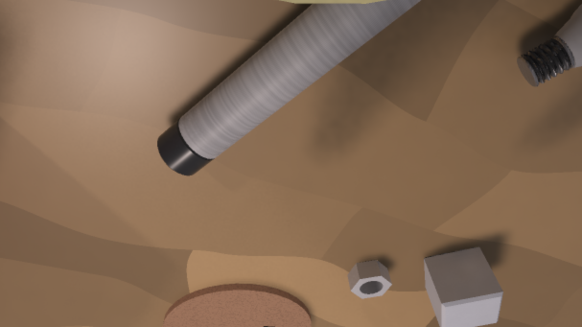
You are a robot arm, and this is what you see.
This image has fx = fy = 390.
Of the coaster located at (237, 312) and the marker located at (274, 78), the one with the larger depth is the coaster.
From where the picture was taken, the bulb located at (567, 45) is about 12.1 cm away.
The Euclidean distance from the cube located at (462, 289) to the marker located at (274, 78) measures 14.5 cm.
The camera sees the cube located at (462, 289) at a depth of 19.2 cm.
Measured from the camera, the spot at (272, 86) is 11.8 cm away.
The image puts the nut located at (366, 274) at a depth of 20.4 cm.
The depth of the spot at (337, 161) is 16.3 cm.
